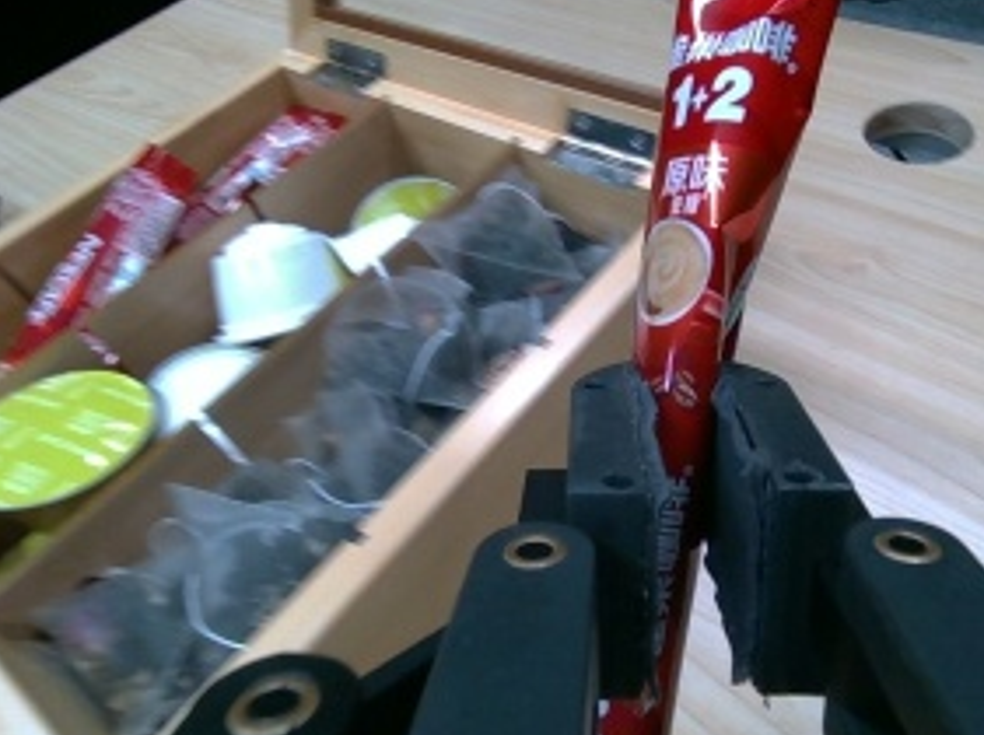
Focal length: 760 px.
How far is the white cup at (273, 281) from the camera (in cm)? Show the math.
Actual span ≈ 4.1 cm
Edge pixels: (216, 287), (342, 274)
Span in pixels = sqrt((342 - 216)^2 + (287 - 274)^2) = 127 px
Distance from the camera = focal length * actual span / span in pixels = 760 * 4.1 / 127 = 24.5 cm
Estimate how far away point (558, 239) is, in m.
0.256
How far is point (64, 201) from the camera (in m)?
0.287
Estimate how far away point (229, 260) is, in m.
0.252
